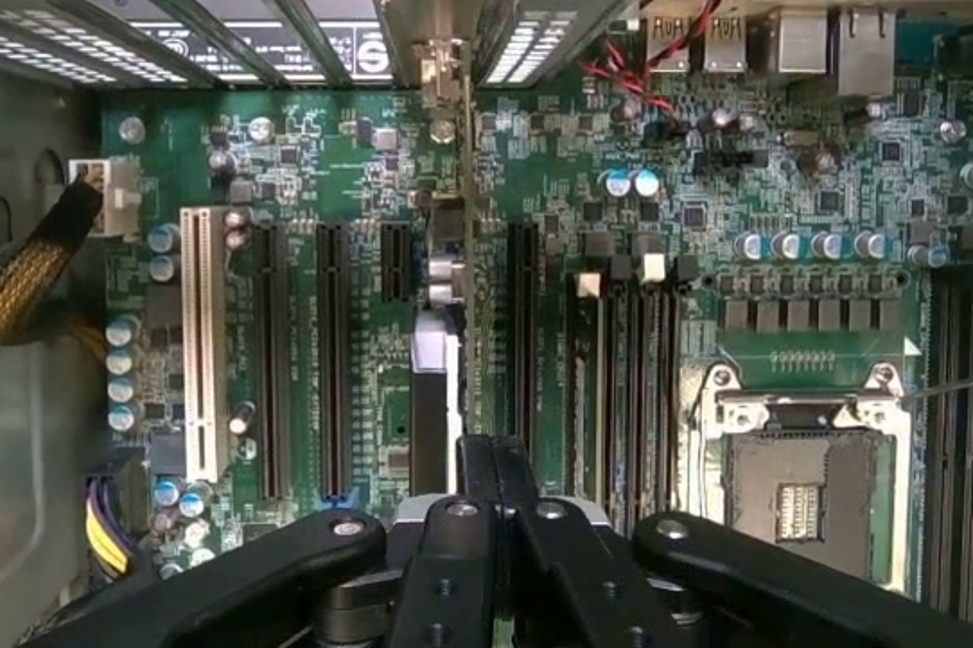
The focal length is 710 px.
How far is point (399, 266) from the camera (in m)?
0.223
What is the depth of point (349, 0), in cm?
13.4
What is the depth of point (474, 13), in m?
0.137
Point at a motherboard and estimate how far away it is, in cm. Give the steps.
Pixel: (699, 289)
Edges: (108, 325), (931, 308)
Apparent span = sqrt((931 - 108)^2 + (325 - 308)^2) = 823 px
True span ≈ 27.1 cm
Distance from the camera = focal length * true span / apparent span = 710 * 27.1 / 823 = 23.4 cm
